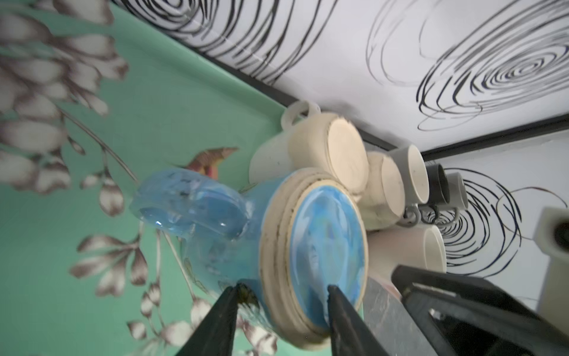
Checking: how far is pixel (274, 74) from my camera right now? 281 mm
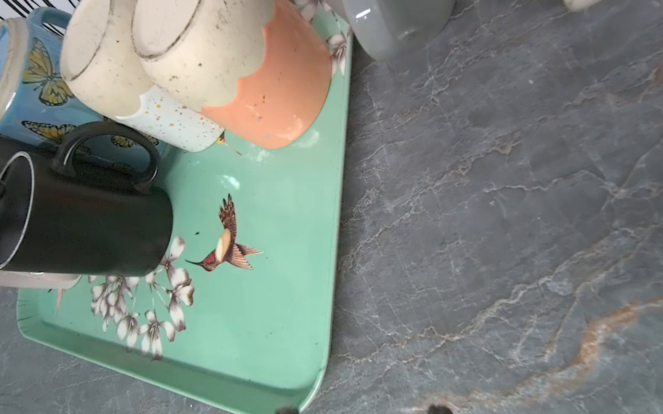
Checking: how far is pixel (27, 214) from my camera right now? 249 mm
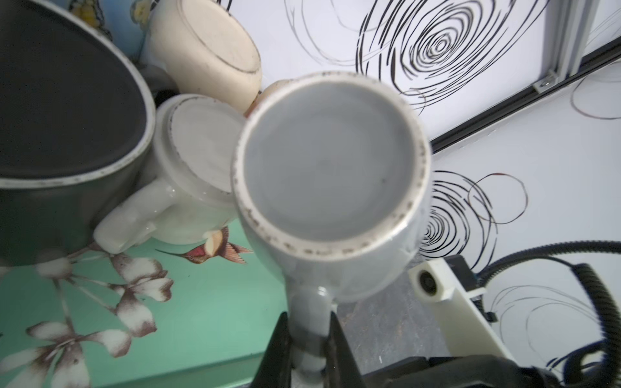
Checking: how far is pixel (262, 22) from my camera right now? 303 mm
